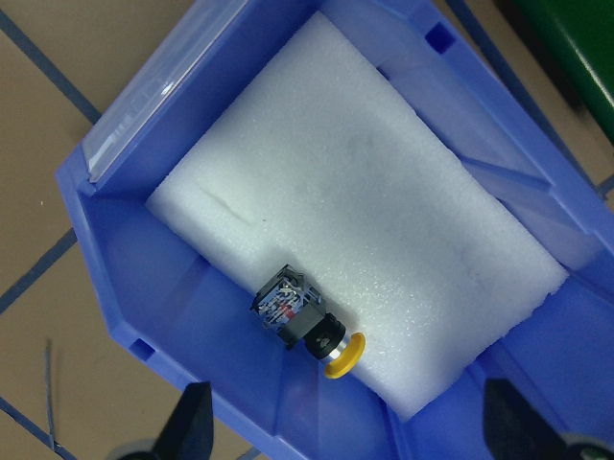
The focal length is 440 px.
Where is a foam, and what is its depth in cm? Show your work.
Pixel: (320, 174)
Edge pixels: (230, 106), (478, 354)
Size in the image = √((478 - 230)² + (354 - 106)²) = 351 px
True size ≈ 25.4 cm
Depth = focal length × true size / size in the image = 440 × 25.4 / 351 = 31.8 cm
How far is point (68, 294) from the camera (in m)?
0.342
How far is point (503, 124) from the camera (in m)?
0.188
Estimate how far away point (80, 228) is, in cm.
24.2
